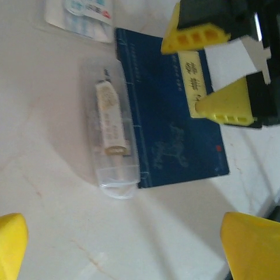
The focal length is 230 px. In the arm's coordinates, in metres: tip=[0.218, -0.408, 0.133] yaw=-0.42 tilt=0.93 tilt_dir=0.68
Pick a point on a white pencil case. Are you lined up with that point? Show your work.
White pencil case: pixel (112, 123)
Going straight down, the gripper lands at: (53, 221)
Gap right in the picture ≈ 0.041 m
Gap up in the picture ≈ 0.084 m
Picture right, in the arm's axes = (cos(yaw), sin(yaw)) = (cos(-0.42), sin(-0.42)) = (0.913, -0.408)
Picture up, in the arm's axes = (-sin(yaw), cos(yaw)) = (0.408, 0.913)
Move = gap right × picture right + gap up × picture up = 0.041 × (0.913, -0.408) + 0.084 × (0.408, 0.913) = (0.072, 0.060) m
Goal = tip + move = (0.218, -0.408) + (0.072, 0.060) = (0.290, -0.348) m
Length of the move = √(0.072² + 0.060²) = 0.094 m
Lined up (within 0.02 m)? 0.094 ≥ 0.02, so no
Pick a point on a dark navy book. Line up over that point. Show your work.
Dark navy book: pixel (175, 116)
Going straight down, the gripper lands at: (53, 221)
Gap right in the picture ≈ 0.127 m
Gap up in the picture ≈ 0.113 m
Picture right, in the arm's axes = (cos(yaw), sin(yaw)) = (cos(-0.42), sin(-0.42)) = (0.913, -0.408)
Picture up, in the arm's axes = (-sin(yaw), cos(yaw)) = (0.408, 0.913)
Move = gap right × picture right + gap up × picture up = 0.127 × (0.913, -0.408) + 0.113 × (0.408, 0.913) = (0.162, 0.051) m
Goal = tip + move = (0.218, -0.408) + (0.162, 0.051) = (0.380, -0.357) m
Length of the move = √(0.162² + 0.051²) = 0.170 m
Lined up already (within 0.02 m)? 0.170 ≥ 0.02, so no
